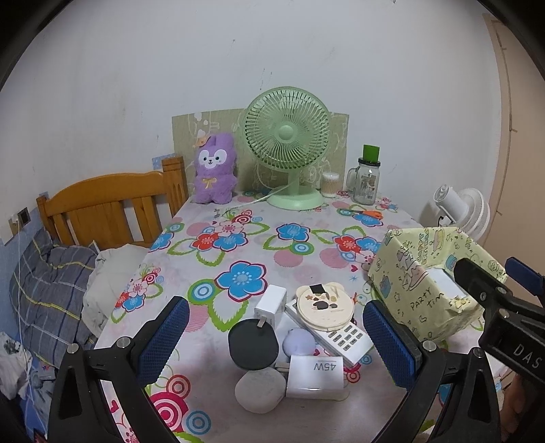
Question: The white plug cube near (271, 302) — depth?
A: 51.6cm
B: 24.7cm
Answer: B

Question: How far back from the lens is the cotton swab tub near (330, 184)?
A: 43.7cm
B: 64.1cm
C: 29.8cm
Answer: B

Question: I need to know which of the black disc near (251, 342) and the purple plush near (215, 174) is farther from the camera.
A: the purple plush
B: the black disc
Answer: A

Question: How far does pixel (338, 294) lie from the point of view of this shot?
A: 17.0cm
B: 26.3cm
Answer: B

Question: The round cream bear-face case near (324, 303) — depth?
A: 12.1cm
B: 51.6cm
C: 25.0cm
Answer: C

